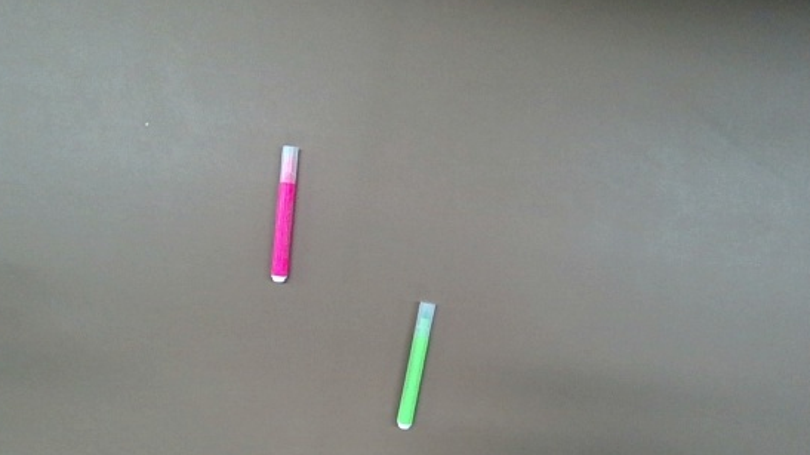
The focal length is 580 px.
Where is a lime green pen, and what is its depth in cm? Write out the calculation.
Position in the image: (425, 311)
Edges: (403, 429), (428, 302)
Size in the image = sqrt((428 - 403)^2 + (429 - 302)^2) = 129 px
True size: about 13.4 cm
Depth = focal length * true size / size in the image = 580 * 13.4 / 129 = 60.2 cm
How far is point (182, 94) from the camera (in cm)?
56.1
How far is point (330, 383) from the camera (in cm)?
59.4
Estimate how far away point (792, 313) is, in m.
0.57
